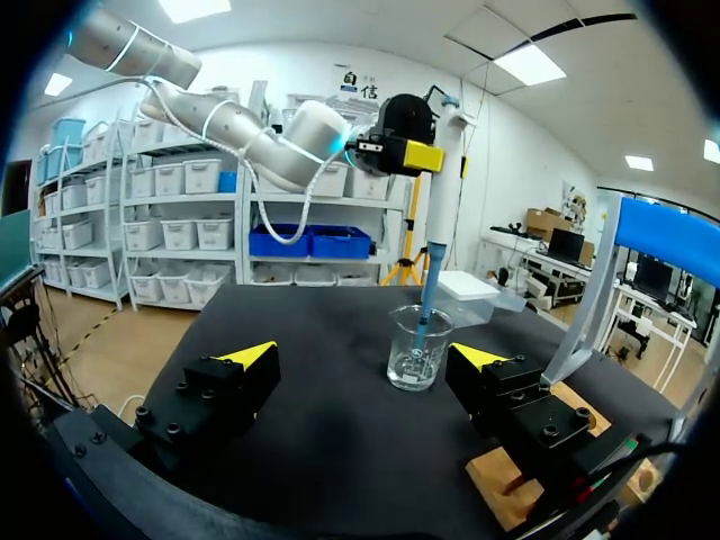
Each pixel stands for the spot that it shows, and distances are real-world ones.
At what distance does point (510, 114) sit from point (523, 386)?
11.657 ft

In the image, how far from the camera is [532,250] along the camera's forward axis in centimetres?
166.7

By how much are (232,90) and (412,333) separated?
77.09 inches

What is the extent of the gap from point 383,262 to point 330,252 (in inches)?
17.30

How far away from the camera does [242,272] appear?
154.4cm

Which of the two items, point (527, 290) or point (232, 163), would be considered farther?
point (527, 290)

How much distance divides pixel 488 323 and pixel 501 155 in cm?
287.6

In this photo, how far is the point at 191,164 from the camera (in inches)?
46.92

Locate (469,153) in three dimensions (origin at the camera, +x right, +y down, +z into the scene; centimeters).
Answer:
(117.9, -122.8, 228.2)

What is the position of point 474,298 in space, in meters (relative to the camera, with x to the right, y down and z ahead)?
(0.184, 0.060, 0.366)

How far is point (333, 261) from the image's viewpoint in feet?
5.349

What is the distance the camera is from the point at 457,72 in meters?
1.880

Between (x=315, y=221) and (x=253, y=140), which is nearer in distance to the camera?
(x=253, y=140)

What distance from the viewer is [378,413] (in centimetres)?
20.0

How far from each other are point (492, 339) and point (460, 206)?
7.747 ft

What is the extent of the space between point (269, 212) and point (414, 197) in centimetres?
124.8

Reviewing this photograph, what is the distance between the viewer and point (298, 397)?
8.24 inches

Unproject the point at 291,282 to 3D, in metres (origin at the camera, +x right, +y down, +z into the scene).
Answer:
(-0.522, 0.144, 1.651)

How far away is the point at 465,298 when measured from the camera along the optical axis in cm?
36.1

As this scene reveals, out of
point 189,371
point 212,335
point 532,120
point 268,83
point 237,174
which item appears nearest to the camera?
point 189,371

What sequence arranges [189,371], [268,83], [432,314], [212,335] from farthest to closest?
[268,83] > [212,335] > [432,314] > [189,371]

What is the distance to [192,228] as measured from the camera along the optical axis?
142.0cm

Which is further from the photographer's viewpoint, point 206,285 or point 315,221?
point 315,221
